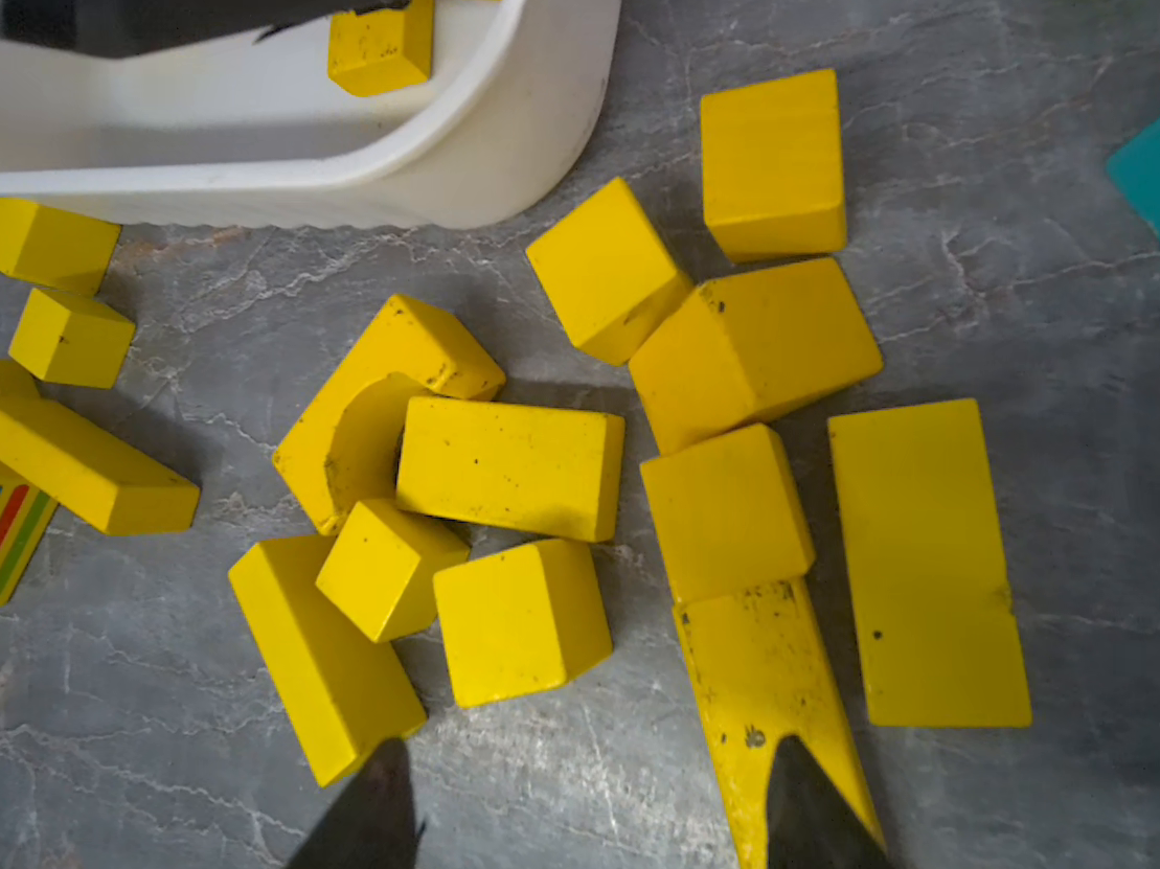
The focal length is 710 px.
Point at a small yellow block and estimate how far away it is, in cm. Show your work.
Location: (518, 602)
Endpoints: (444, 638), (602, 602)
Apparent span = √((602 − 444)² + (638 − 602)²) = 162 px
True span ≈ 3.9 cm
Distance from the camera = focal length × true span / apparent span = 710 × 3.9 / 162 = 17.1 cm
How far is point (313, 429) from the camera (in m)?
0.192
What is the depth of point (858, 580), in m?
0.150
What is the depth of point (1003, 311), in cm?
16.0
